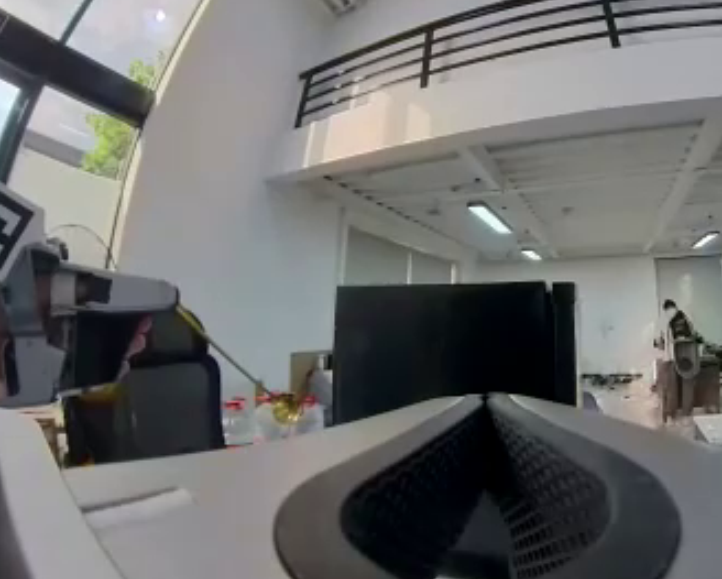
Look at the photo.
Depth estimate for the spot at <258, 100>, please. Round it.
It's roughly 318 cm from the lens.
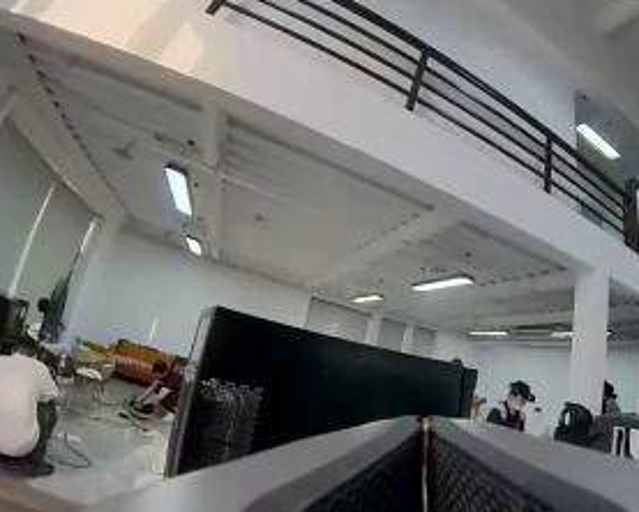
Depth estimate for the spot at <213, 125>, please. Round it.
It's roughly 236 cm from the lens.
